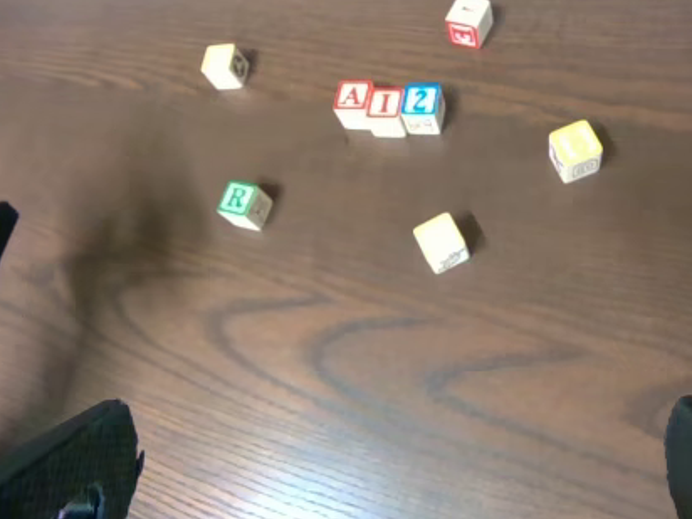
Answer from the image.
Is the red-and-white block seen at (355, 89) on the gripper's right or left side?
I'm going with left.
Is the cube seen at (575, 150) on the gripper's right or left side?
I'm going with right.
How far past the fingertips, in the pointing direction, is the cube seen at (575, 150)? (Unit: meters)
Around 0.317 meters to go.
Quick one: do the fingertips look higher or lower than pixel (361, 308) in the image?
In the image, the fingertips appear lower than pixel (361, 308).
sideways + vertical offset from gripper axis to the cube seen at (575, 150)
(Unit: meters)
It's 0.130 meters to the right and 0.033 meters down in the gripper's frame.
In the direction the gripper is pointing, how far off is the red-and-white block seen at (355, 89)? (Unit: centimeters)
40.7 centimeters from the fingertips.
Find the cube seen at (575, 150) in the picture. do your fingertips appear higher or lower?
In the picture, the fingertips appear lower than the cube seen at (575, 150).
